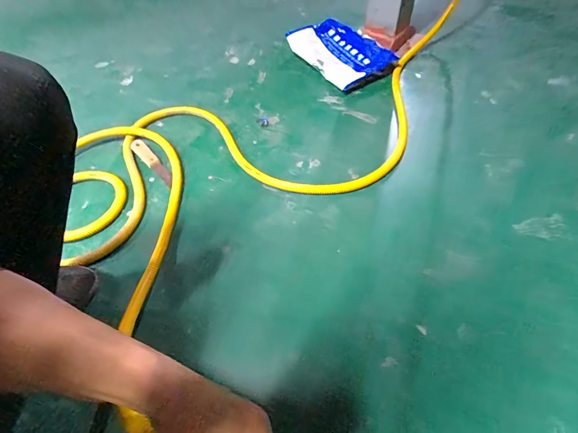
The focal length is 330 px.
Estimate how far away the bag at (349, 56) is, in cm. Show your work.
Opposite edges: (296, 28), (379, 78)
True size ~ 27.8 cm
Apparent size = sqrt((379 - 296)**2 + (78 - 28)**2) = 97 px
Depth = focal length * true size / apparent size = 330 * 27.8 / 97 = 94.6 cm
